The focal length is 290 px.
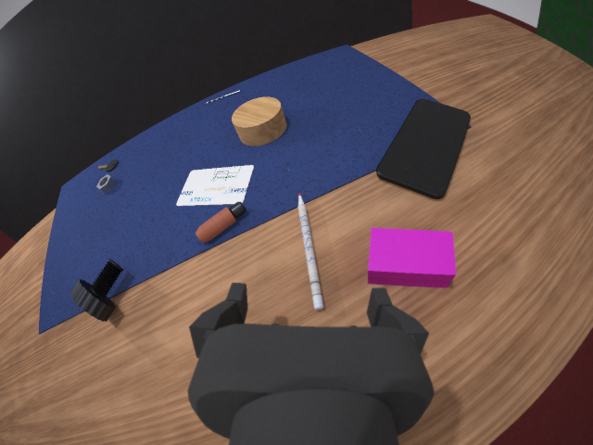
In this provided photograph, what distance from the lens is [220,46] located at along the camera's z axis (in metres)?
0.632

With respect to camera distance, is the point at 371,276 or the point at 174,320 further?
the point at 174,320

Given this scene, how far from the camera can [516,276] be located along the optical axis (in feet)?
0.617

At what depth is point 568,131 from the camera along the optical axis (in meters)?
0.253

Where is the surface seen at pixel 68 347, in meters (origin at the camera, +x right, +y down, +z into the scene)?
(-0.261, 0.142, 0.236)

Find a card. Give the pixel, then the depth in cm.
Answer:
(216, 186), 31.1 cm

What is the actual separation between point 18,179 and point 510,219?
1.059 metres

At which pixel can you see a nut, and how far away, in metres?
(108, 184), 0.358 metres

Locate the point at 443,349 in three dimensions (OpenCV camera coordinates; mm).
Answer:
(106, 92, 176)

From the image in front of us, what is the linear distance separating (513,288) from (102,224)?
18.16 inches

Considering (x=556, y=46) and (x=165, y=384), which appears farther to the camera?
(x=556, y=46)

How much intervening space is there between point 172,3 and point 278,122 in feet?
1.652

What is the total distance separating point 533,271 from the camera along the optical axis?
0.186m

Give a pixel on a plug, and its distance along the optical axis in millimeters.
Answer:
[220,222], 263 millimeters

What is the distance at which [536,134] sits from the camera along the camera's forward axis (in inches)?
10.29

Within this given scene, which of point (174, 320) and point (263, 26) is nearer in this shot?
point (174, 320)

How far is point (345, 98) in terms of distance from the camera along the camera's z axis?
0.356 metres

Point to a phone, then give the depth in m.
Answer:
(425, 148), 0.269 m

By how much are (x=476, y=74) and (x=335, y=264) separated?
378mm

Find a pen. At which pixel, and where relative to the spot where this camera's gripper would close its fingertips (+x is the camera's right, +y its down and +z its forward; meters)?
(309, 256), offset (0.003, -0.020, 0.061)

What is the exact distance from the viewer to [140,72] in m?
0.579

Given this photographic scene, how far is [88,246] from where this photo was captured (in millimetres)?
312

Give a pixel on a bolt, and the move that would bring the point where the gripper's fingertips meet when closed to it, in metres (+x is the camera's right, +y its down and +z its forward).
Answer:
(97,292), offset (-0.202, 0.021, 0.060)
